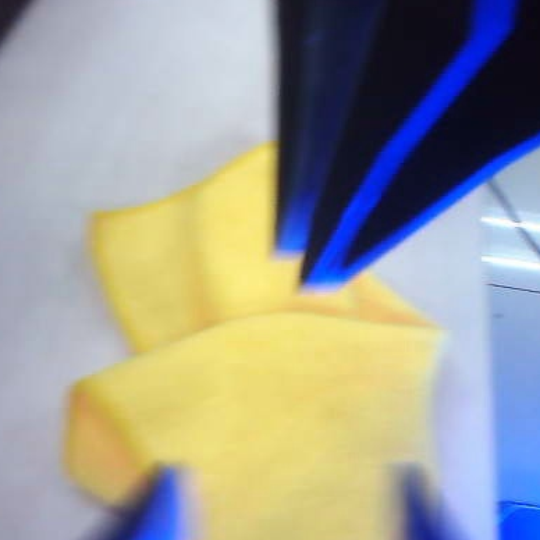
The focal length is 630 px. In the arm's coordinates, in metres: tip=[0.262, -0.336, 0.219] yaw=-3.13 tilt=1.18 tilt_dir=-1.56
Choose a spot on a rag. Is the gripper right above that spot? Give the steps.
Rag: pixel (269, 414)
Going straight down, the gripper lands: below the image
Gap right in the image ≈ -0.021 m
Gap up in the image ≈ 0.070 m
Image right, in the arm's axes = (cos(yaw), sin(yaw)) = (cos(-3.13), sin(-3.13)) = (-1.000, -0.012)
Image up, in the arm's axes = (-sin(yaw), cos(yaw)) = (0.012, -1.000)
Move = gap right × image right + gap up × image up = -0.021 × (-1.000, -0.012) + 0.070 × (0.012, -1.000) = (0.022, -0.070) m
Goal = tip + move = (0.262, -0.336) + (0.022, -0.070) = (0.284, -0.406) m
Length of the move = √(0.022² + (-0.070)²) = 0.073 m
Lined up (within 0.02 m)? 0.073 ≥ 0.02, so no
